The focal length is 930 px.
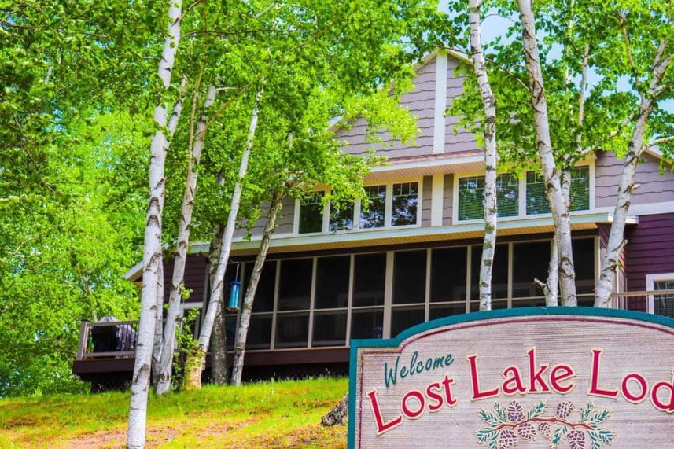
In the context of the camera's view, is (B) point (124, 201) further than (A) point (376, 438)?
Yes

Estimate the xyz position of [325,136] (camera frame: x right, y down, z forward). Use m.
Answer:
(-0.25, -2.03, 21.43)

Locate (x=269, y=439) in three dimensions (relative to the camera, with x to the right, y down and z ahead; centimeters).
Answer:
(-99, 317, 1365)

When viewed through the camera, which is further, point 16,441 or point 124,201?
point 124,201

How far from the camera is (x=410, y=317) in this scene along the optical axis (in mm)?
22016

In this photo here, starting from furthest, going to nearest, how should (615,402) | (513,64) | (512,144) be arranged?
(512,144), (513,64), (615,402)

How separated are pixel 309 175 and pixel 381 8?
4.82m

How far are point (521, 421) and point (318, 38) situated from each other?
10.6 meters

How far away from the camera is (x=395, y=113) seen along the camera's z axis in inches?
881

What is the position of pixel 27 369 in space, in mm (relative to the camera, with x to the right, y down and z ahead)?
(-10992, 5150, 33299)

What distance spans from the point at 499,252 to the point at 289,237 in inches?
206

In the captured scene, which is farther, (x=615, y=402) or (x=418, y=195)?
(x=418, y=195)

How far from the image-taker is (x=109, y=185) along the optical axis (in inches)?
981

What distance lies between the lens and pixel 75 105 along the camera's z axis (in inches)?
479

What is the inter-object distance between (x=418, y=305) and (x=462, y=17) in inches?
338

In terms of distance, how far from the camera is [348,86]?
1687cm

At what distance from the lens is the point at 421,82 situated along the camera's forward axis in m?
24.8

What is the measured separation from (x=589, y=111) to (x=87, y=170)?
1687 centimetres

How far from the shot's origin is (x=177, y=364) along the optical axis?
19810mm

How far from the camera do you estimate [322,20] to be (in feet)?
53.9

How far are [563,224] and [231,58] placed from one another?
7.60 meters

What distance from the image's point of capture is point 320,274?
23630mm

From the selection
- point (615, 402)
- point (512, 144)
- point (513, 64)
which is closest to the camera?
point (615, 402)
